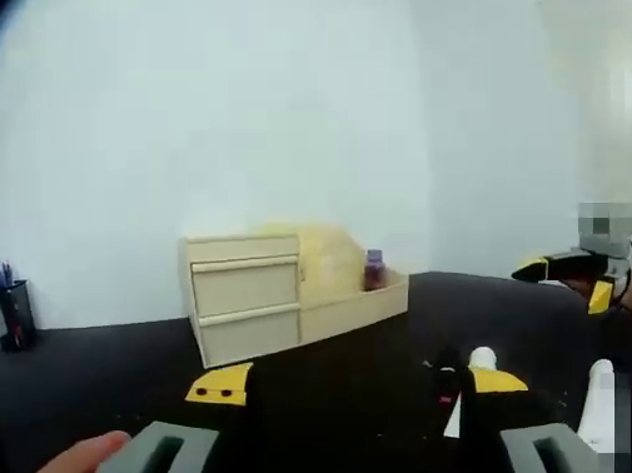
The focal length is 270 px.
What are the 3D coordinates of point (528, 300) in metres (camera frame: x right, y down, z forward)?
(0.427, 0.128, 0.398)

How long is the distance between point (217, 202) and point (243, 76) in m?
0.270

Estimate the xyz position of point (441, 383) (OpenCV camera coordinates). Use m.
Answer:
(0.116, 0.141, 0.204)

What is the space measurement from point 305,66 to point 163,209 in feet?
1.460

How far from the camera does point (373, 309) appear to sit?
39.2 cm

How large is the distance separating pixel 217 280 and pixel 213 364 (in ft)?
0.327

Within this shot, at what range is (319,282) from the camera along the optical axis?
1.378ft

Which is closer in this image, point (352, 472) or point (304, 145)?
point (352, 472)

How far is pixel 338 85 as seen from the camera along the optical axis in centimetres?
59.2

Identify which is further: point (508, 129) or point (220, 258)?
point (508, 129)

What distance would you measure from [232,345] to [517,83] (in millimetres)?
890

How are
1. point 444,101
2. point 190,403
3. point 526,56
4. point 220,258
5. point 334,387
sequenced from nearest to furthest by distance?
point 190,403 → point 334,387 → point 220,258 → point 526,56 → point 444,101

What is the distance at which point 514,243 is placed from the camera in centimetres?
57.3

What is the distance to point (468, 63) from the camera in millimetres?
607

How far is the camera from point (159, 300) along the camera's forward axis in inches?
16.20

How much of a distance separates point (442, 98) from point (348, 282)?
69.1 centimetres

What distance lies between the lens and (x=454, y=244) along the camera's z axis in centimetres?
73.9

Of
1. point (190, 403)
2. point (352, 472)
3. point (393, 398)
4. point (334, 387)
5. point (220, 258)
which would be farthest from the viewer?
point (220, 258)

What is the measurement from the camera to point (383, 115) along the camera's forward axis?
672 millimetres

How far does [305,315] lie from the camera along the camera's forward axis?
33.1 centimetres

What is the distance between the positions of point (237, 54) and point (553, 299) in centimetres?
84.9

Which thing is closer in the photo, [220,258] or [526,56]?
[220,258]

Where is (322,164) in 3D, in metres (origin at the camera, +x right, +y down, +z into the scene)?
(0.011, -0.161, 0.581)
